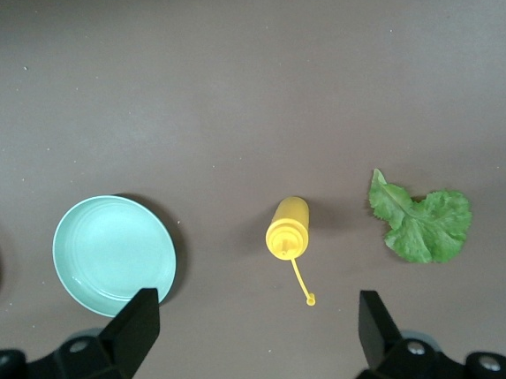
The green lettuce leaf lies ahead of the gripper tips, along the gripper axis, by 325 mm.
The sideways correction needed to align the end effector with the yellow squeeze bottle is 16 mm to the right.
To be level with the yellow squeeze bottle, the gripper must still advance 200 mm.
